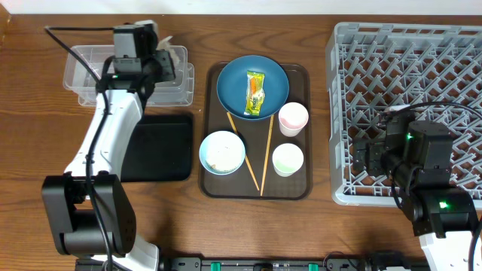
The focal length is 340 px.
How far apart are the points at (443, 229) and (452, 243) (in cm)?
2.0
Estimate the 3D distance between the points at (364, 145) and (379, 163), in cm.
4.4
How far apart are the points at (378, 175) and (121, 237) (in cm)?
46.8
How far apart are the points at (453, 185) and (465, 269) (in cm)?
13.0
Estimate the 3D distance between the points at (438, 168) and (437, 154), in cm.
2.5
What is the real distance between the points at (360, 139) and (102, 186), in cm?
46.3
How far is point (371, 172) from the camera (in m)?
0.652
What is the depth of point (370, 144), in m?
0.634
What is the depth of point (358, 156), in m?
0.660
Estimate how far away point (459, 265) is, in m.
0.444
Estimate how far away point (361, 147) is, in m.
0.653
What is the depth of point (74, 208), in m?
0.490
